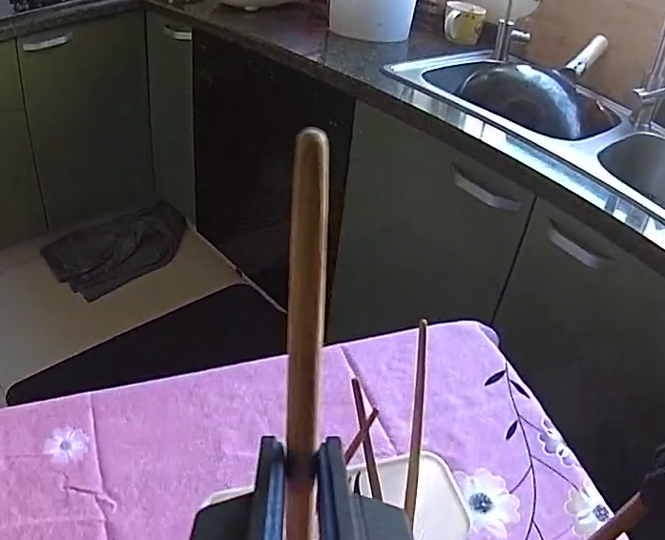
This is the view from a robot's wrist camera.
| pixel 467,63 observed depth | 121 centimeters |
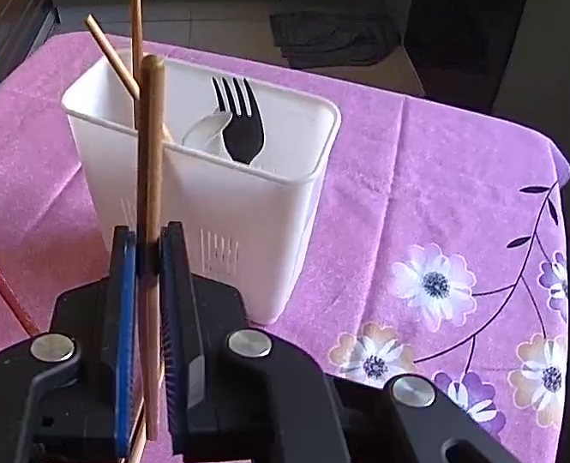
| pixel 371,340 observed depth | 37 centimeters |
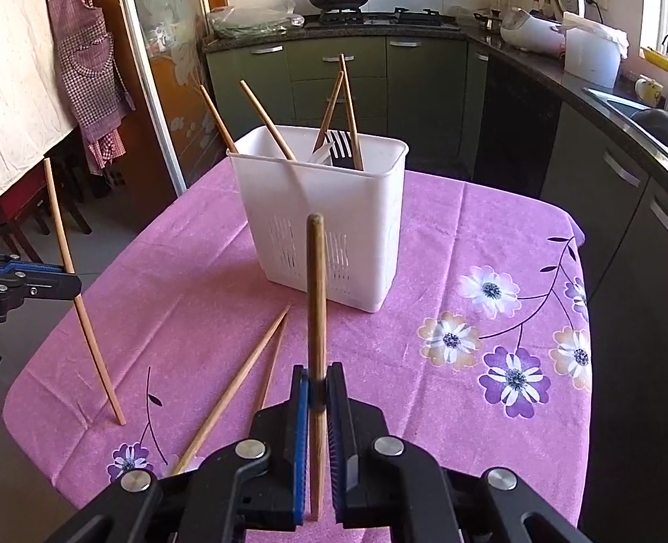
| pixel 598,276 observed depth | 72 centimeters |
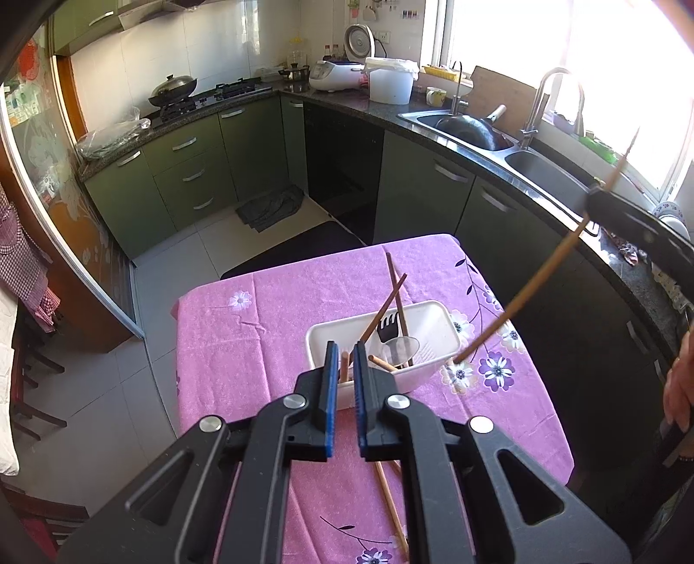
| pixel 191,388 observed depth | 35 centimeters |
